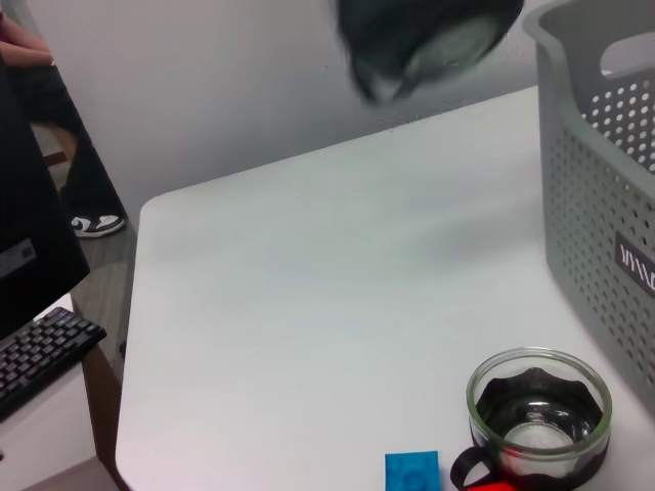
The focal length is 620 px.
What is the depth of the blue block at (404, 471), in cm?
35.8
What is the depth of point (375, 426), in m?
0.407
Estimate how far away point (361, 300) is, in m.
0.509
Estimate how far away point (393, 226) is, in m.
0.584
